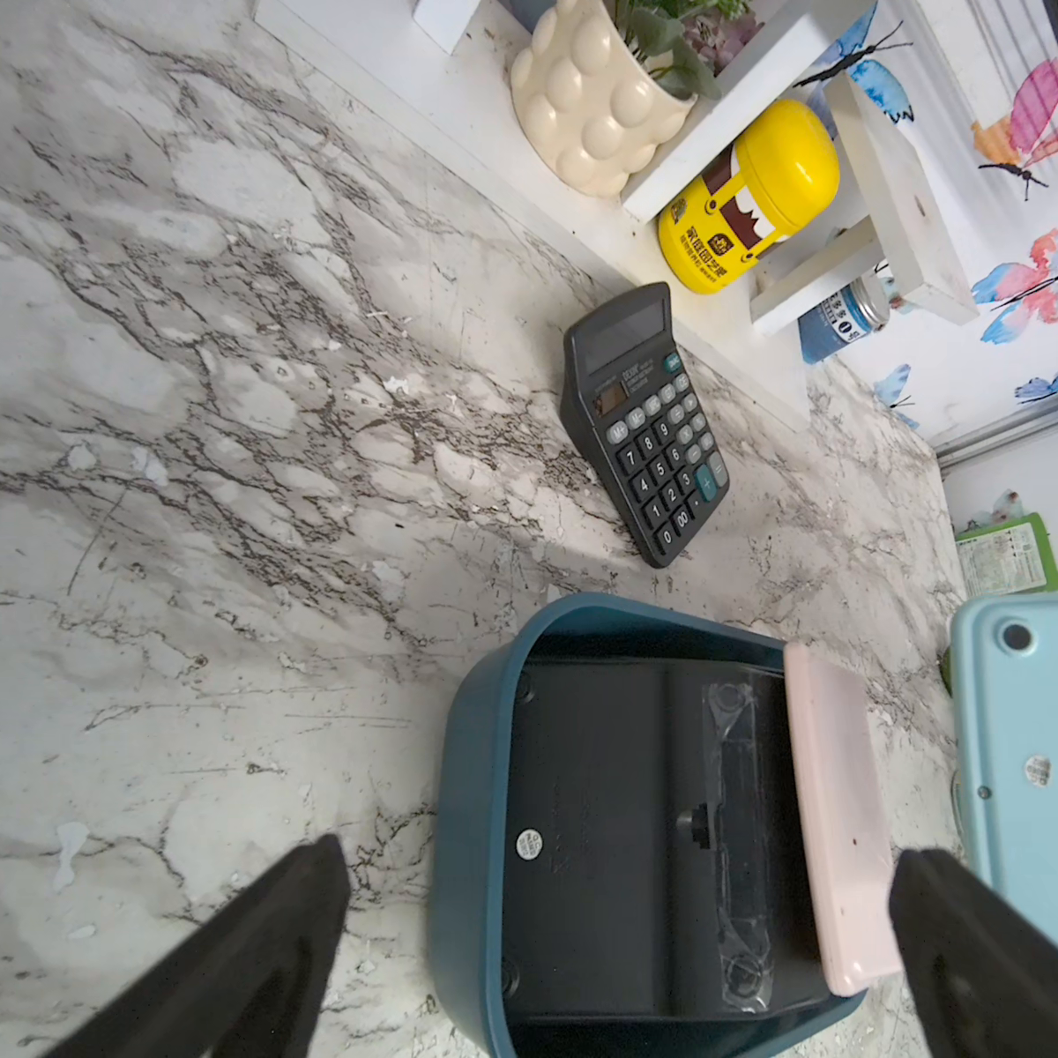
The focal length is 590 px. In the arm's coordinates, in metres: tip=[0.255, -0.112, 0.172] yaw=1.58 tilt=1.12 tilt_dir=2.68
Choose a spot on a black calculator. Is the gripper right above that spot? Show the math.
Black calculator: at (635, 416)
Spot straight below the gripper: (289, 864)
Gap right in the image: about 0.133 m
Gap up in the image: about 0.224 m
Image right, in the arm's axes = (cos(yaw), sin(yaw)) = (cos(1.58), sin(1.58)) = (-0.009, 1.000)
Image up, in the arm's axes = (-sin(yaw), cos(yaw)) = (-1.000, -0.009)
Move = gap right * image right + gap up * image up = 0.133 * (-0.009, 1.000) + 0.224 * (-1.000, -0.009) = (-0.225, 0.131) m
New position = tip + move = (0.255, -0.112) + (-0.225, 0.131) = (0.030, 0.019) m
Length of the move = sqrt((-0.225)^2 + 0.131^2) = 0.260 m
Lined up (within 0.02 m)? 0.260 >= 0.02, so no
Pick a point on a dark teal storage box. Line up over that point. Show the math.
Dark teal storage box: at (587, 622)
Spot straight below the gripper: (289, 864)
Gap right in the image: about 0.079 m
Gap up in the image: about 0.084 m
Image right, in the arm's axes = (cos(yaw), sin(yaw)) = (cos(1.58), sin(1.58)) = (-0.009, 1.000)
Image up, in the arm's axes = (-sin(yaw), cos(yaw)) = (-1.000, -0.009)
Move = gap right * image right + gap up * image up = 0.079 * (-0.009, 1.000) + 0.084 * (-1.000, -0.009) = (-0.085, 0.078) m
New position = tip + move = (0.255, -0.112) + (-0.085, 0.078) = (0.170, -0.034) m
Length of the move = sqrt((-0.085)^2 + 0.078^2) = 0.115 m
Lined up already (within 0.02 m)? 0.115 >= 0.02, so no
